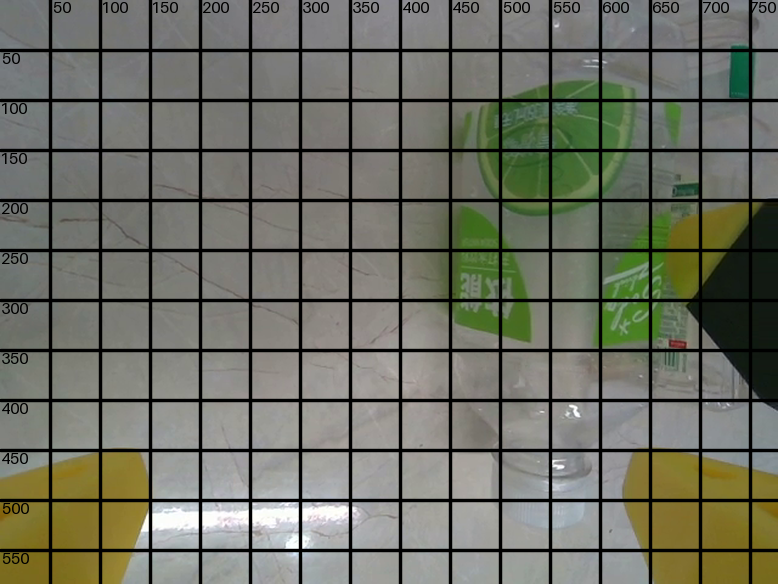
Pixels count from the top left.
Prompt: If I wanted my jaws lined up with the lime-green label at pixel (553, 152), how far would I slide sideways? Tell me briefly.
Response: Best guess: 1.8 inches to the right.

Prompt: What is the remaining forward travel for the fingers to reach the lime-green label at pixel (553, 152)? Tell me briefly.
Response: Still 2.6 inches.

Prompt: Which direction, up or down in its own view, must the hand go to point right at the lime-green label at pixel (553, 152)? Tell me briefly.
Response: Direction: up.

